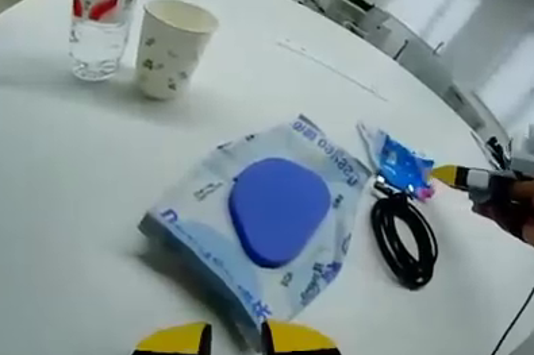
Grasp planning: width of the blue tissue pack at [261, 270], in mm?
roughly 136 millimeters
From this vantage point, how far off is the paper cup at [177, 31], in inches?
roughly 7 inches
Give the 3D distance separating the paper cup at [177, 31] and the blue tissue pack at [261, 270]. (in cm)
roughly 18 centimeters
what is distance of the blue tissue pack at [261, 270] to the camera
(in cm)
roughly 19 centimeters
